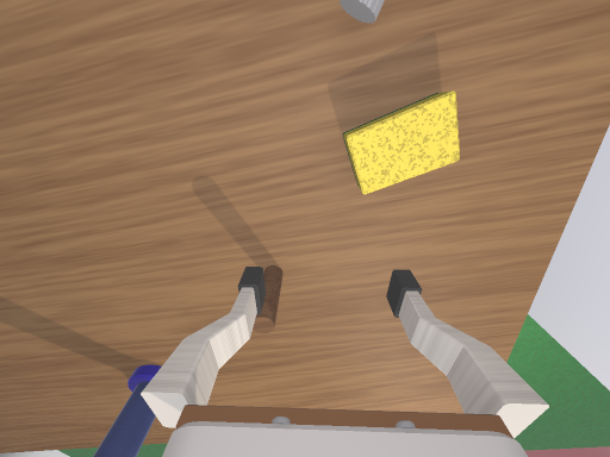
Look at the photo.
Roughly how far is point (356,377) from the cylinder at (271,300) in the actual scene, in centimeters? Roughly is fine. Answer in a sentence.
I get 30 cm.
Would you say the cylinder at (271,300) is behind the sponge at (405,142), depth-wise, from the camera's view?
yes
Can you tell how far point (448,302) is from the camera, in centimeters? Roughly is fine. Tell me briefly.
31 cm, roughly.
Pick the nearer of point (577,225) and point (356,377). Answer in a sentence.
Point (356,377) sits closer.
